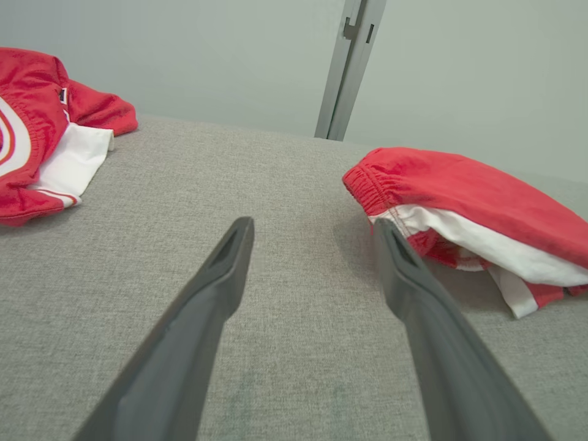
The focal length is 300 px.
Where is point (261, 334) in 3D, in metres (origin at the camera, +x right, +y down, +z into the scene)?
(-0.019, 0.066, 0.176)

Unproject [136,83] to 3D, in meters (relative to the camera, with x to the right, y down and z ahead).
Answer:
(-0.322, -0.280, 0.606)

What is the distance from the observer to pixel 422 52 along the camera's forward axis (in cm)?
62.1

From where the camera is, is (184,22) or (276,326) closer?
(276,326)

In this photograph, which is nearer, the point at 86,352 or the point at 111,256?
the point at 86,352

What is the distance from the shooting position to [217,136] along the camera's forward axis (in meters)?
0.361

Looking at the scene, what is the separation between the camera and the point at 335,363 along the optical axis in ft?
0.560

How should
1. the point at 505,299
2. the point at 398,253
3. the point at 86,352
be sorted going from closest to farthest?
the point at 398,253, the point at 86,352, the point at 505,299

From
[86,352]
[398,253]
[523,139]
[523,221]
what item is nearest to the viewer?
[398,253]

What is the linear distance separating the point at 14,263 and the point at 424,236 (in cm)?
24.8

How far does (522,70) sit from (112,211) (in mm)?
881

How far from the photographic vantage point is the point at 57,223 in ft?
0.682

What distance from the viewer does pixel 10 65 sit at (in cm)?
25.5

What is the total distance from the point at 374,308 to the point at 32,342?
0.633 feet

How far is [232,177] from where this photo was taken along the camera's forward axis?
285mm

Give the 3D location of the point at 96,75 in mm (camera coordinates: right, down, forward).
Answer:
(-394, -290, 589)

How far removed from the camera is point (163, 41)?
56.4cm

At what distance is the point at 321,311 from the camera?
0.193 metres

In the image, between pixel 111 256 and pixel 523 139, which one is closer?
pixel 111 256

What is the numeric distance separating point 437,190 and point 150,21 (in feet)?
2.020

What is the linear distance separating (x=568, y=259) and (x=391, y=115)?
59.1cm

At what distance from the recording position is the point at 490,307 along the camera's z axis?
21.9 centimetres

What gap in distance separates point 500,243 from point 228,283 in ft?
0.536
